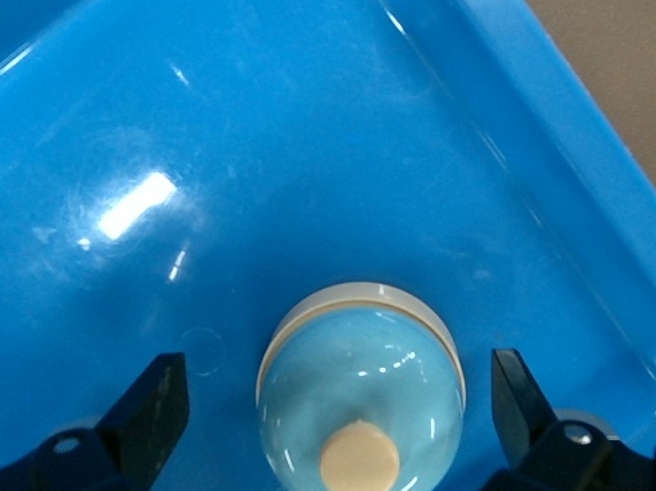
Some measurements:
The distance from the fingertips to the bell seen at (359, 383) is 0.03 m.
